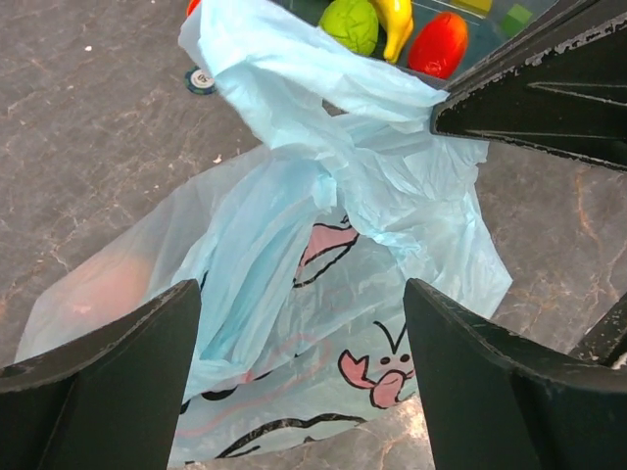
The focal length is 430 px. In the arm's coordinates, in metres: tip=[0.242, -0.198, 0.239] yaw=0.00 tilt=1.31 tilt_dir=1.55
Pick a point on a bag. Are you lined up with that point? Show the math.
Bag: at (348, 198)
Going straight down, the gripper lands at: (291, 340)
Error right in the image ≈ 0.020 m
Error up in the image ≈ 0.045 m
Image right, in the arm's axes = (cos(yaw), sin(yaw)) = (cos(0.00), sin(0.00)) = (1.000, 0.000)
Image up, in the arm's axes = (-sin(yaw), cos(yaw)) = (0.000, 1.000)
Move = error right × image right + error up × image up = 0.020 × (1.000, 0.000) + 0.045 × (0.000, 1.000) = (0.020, 0.045) m
Goal = tip + move = (0.242, -0.198) + (0.020, 0.045) = (0.262, -0.153) m
Length of the move = √(0.020² + 0.045²) = 0.049 m
Lined up (within 0.02 m)? 0.049 ≥ 0.02, so no
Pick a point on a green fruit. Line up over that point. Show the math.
Green fruit: at (348, 22)
Going straight down, the gripper lands at: (291, 340)
Error right in the image ≈ 0.055 m
Error up in the image ≈ 0.329 m
Image right, in the arm's axes = (cos(yaw), sin(yaw)) = (cos(0.00), sin(0.00)) = (1.000, 0.000)
Image up, in the arm's axes = (-sin(yaw), cos(yaw)) = (0.000, 1.000)
Move = error right × image right + error up × image up = 0.055 × (1.000, 0.000) + 0.329 × (0.000, 1.000) = (0.055, 0.329) m
Goal = tip + move = (0.242, -0.198) + (0.055, 0.329) = (0.297, 0.131) m
Length of the move = √(0.055² + 0.329²) = 0.334 m
Lined up before the move (within 0.02 m)? 0.334 ≥ 0.02, so no
